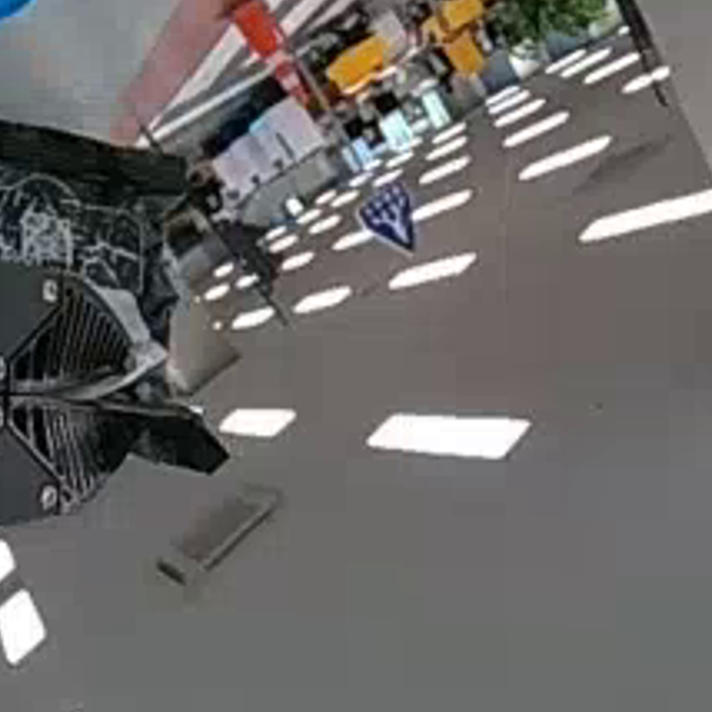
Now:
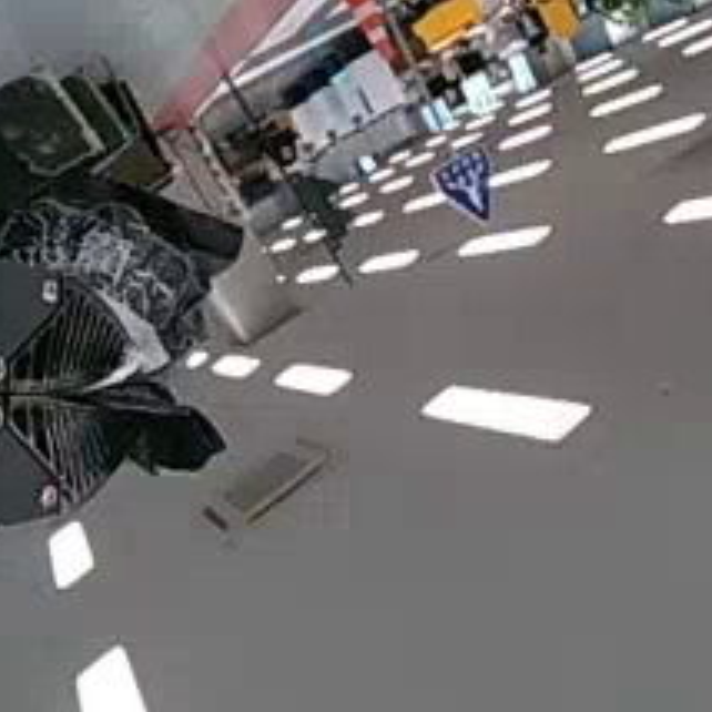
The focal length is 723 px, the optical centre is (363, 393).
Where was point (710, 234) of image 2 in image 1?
[622, 249]
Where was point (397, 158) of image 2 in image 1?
[323, 198]
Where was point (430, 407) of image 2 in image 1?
[376, 438]
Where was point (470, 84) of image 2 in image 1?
[388, 123]
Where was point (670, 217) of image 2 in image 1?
[585, 236]
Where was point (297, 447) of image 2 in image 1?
[247, 493]
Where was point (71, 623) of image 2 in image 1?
[27, 697]
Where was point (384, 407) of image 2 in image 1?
[330, 443]
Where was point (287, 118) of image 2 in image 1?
[210, 167]
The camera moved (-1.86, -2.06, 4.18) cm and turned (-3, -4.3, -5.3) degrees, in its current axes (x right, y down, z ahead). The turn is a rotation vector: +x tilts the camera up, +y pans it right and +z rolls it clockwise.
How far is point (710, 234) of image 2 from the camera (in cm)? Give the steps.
In image 1: (622, 249)
Lens distortion: small
Without the rotation = (622, 249) rotated by (3, 4.3, 5.3) degrees = (703, 232)
Parallax in x = 703 - 710 = -7 px, too small to triangulate
Depth ~ 430.2 cm
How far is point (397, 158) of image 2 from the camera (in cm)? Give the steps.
In image 1: (323, 198)
Lens distortion: small
Without the rotation = (323, 198) rotated by (3, 4.3, 5.3) degrees = (397, 156)
Parallax in y = 156 - 158 = -2 px, too small to triangulate
Depth ~ 1059.4 cm
